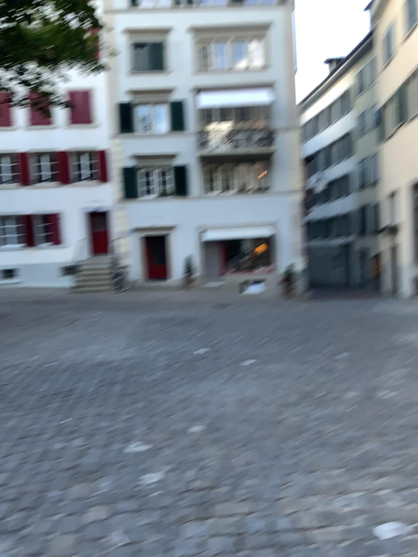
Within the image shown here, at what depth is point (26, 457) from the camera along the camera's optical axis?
3.01 meters

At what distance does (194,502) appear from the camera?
7.91 feet

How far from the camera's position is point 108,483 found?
2650mm

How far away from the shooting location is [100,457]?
9.79 ft

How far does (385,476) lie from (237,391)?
1833 mm

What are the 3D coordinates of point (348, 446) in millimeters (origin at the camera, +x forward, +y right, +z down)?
(3084, 938, 1162)

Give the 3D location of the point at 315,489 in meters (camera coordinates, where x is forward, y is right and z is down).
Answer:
(2.53, 0.59, 1.19)

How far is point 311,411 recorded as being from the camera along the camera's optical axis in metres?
3.80

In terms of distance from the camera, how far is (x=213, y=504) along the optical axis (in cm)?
239

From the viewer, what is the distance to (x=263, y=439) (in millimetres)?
3229

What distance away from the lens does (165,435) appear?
3.31m

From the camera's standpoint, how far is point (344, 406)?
3.86m

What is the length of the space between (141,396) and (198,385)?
23.9 inches

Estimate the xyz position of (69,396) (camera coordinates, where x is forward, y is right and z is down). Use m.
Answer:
(4.22, -1.26, 1.13)

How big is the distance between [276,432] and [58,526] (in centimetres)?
163
